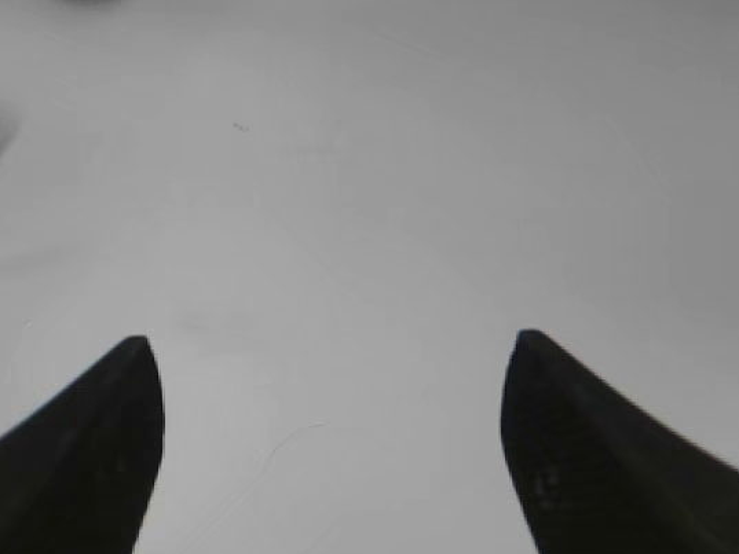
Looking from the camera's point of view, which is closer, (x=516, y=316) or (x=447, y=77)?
(x=516, y=316)

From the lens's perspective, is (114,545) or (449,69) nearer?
(114,545)

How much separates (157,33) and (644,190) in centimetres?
37.5

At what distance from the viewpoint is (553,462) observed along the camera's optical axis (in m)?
0.101

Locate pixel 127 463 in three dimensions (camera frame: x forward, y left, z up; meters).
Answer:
(0.103, 0.037, -0.028)

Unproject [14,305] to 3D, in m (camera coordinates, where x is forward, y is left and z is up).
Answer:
(0.369, 0.196, -0.016)

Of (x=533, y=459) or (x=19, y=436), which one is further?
(x=533, y=459)

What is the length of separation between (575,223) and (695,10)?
287 mm

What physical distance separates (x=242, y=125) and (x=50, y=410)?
1.295 ft

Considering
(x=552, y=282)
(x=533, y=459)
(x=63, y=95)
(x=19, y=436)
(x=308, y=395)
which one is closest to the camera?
(x=19, y=436)

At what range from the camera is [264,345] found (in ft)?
1.213

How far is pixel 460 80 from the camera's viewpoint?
1.679 ft

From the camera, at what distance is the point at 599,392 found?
9.7 cm

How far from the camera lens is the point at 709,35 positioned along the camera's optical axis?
1.876ft

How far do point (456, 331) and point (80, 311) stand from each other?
21.0 centimetres

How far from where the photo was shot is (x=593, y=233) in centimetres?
43.8

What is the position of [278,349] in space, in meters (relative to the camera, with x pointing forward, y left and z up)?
(0.370, 0.050, -0.040)

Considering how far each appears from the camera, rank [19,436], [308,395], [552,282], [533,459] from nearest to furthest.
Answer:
[19,436] → [533,459] → [308,395] → [552,282]

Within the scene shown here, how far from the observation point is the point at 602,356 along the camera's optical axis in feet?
1.271

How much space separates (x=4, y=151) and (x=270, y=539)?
0.301 metres

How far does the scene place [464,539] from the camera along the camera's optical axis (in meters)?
0.325

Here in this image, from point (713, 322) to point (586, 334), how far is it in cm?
7.8

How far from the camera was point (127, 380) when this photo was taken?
10.2 centimetres
